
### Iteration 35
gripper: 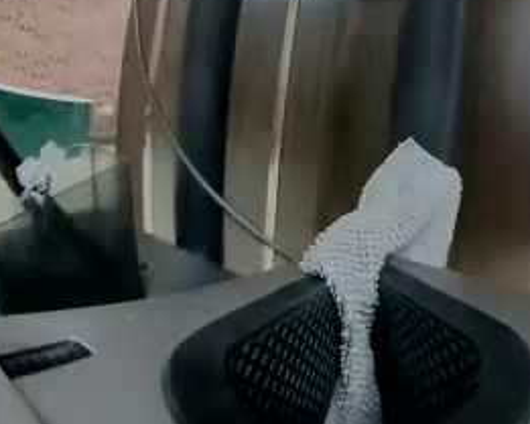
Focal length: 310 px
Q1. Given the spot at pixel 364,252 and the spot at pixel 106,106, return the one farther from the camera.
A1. the spot at pixel 106,106

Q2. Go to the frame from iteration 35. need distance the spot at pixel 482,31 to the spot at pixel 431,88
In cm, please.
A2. 13.2cm


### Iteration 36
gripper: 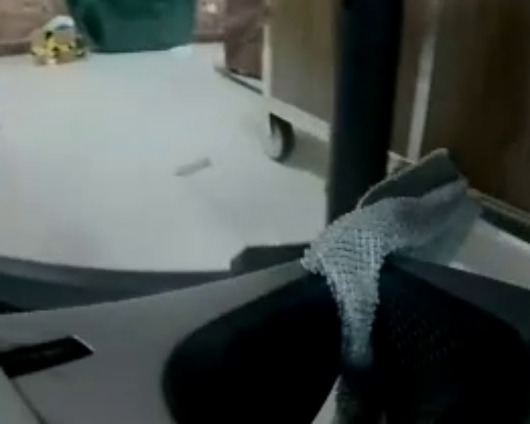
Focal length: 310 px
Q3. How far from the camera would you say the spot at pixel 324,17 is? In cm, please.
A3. 38.2cm

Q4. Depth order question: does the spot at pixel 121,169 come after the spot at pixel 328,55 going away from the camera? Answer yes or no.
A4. yes

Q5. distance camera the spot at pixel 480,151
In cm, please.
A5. 25.7cm

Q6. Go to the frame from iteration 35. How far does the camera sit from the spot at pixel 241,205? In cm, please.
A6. 52.3cm

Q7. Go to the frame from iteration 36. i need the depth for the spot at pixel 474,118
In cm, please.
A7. 24.7cm

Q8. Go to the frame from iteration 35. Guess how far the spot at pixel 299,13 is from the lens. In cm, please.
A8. 34.4cm

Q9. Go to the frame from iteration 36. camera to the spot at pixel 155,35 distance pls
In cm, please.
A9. 264.8cm

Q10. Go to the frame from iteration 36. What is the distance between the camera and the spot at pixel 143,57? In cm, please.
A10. 233.2cm

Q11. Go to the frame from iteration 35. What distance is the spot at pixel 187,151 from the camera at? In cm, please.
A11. 29.3cm

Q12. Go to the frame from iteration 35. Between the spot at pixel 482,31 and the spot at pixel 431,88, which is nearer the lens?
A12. the spot at pixel 431,88

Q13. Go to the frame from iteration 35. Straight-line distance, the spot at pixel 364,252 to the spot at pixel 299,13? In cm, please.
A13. 36.3cm

